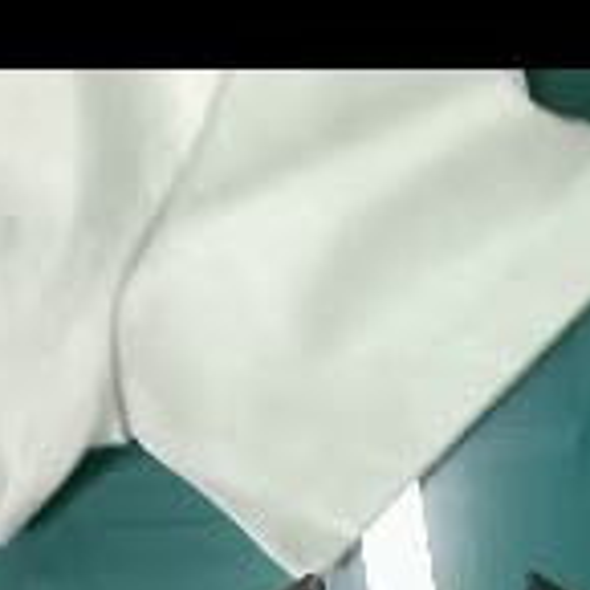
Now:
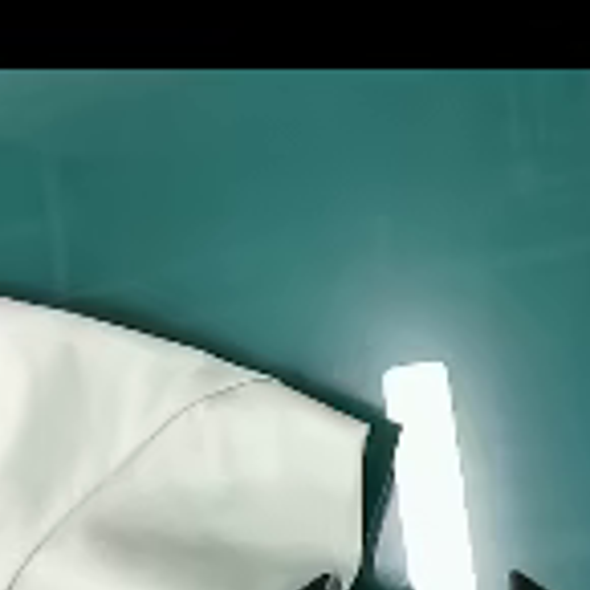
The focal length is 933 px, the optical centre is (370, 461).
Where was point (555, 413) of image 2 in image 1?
[504, 452]
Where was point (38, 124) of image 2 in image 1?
out of view
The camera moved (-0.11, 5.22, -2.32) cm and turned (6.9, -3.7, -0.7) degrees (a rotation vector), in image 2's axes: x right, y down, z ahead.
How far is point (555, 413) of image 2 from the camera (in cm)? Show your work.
Same point in image 1: (504, 452)
Lens distortion: small
With the camera's turn undone = (504, 452) rotated by (-6.9, 3.7, 0.7) degrees = (567, 567)
Parallax in y = 567 - 413 = 154 px
Pixels from centre = 567 - 461 = 106 px
Depth = (focal length * move down - pixels from centre * move ahead) / parallax = (933 * 5.22 - 106 * (-2.32)) / 154 = (4870.26 - (-245.92)) / 154 = 5116.18 / 154 = 33.2 cm
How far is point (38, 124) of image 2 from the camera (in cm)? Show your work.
Same point in image 1: out of view, so can't triangulate
Estimated depth ≈ 39.5 cm
